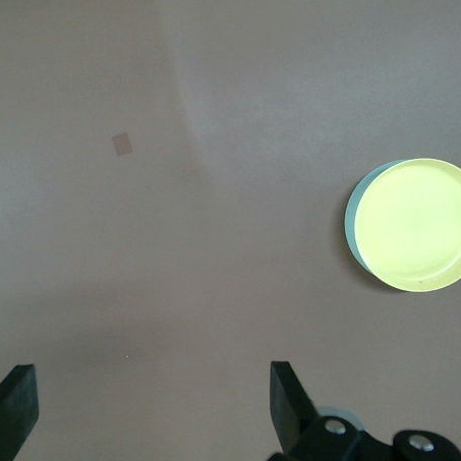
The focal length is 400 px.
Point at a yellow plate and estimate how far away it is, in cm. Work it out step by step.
Location: (422, 214)
Edge pixels: (422, 159), (422, 291)
Apparent span = 291 - 159 = 132 px
True span ≈ 18.8 cm
Depth = focal length * true span / apparent span = 400 * 18.8 / 132 = 57.0 cm
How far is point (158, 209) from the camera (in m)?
0.580
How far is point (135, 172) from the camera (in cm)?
57.7
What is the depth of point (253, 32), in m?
0.560
